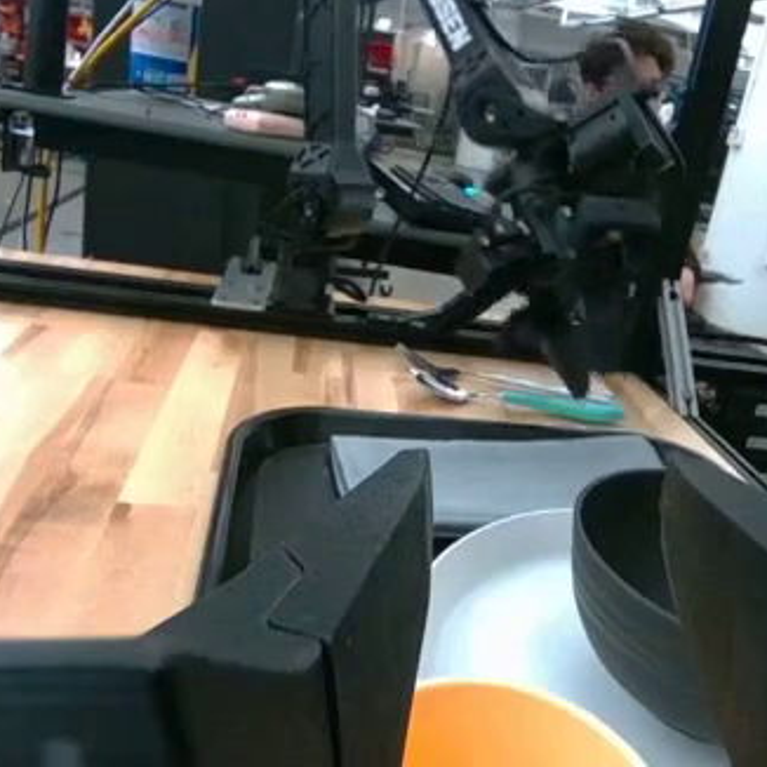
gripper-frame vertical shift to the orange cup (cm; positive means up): -12.4
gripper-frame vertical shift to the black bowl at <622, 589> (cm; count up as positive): -12.8
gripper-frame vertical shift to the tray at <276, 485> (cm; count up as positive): -18.9
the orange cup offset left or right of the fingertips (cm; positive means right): -0.8
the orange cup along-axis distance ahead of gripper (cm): 7.7
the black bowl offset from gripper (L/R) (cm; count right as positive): 4.3
